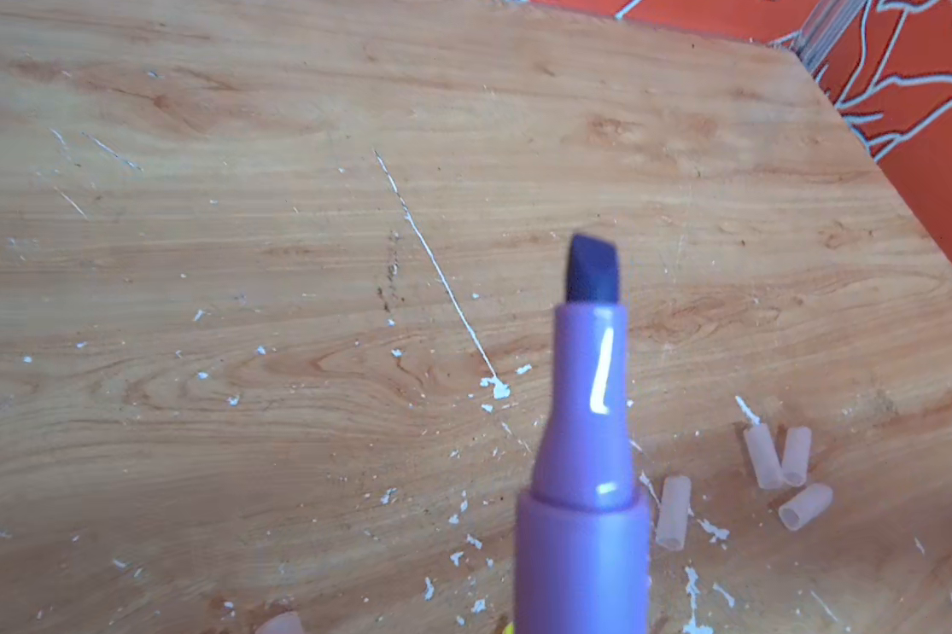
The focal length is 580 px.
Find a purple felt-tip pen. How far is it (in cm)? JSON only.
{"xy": [583, 513], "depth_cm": 5.8}
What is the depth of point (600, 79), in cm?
51.8
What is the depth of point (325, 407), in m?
0.276
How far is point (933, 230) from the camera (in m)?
0.688
